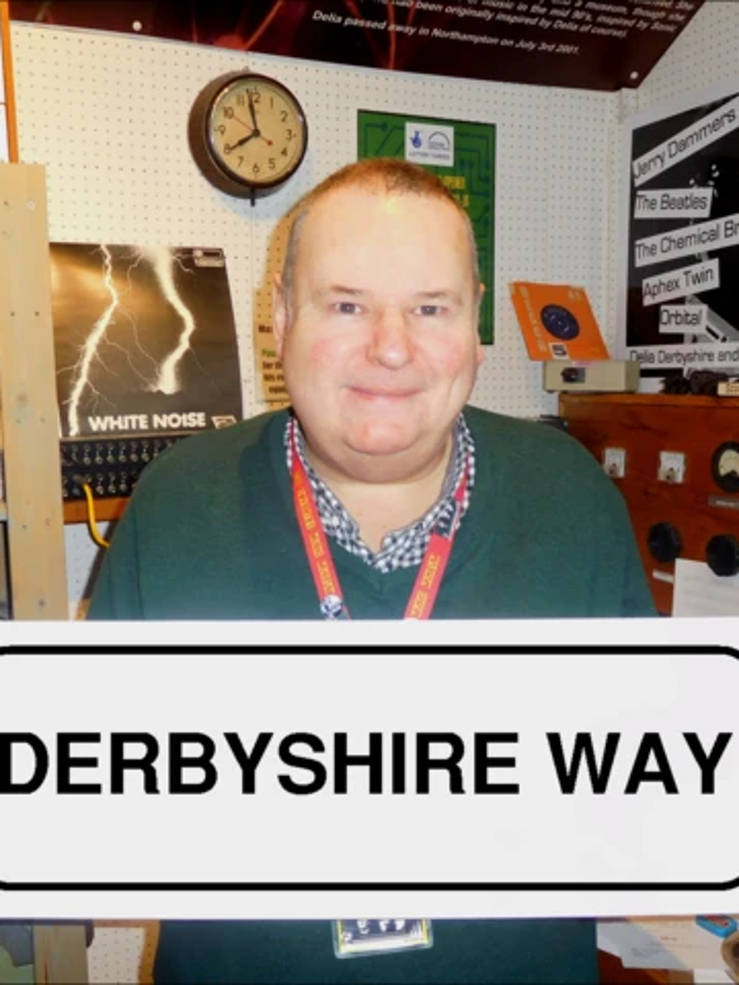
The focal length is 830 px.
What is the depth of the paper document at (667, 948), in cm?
150.2
